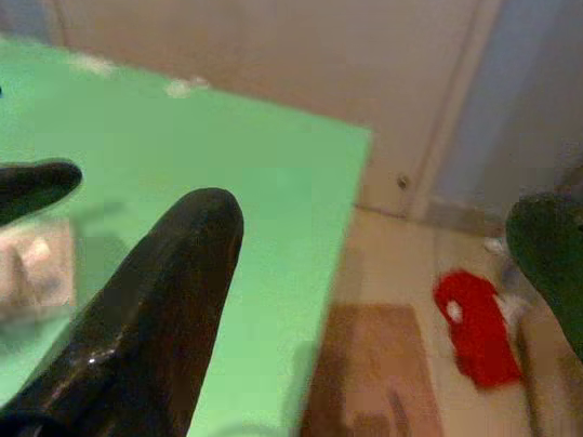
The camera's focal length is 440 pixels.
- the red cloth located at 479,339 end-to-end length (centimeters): 24.5
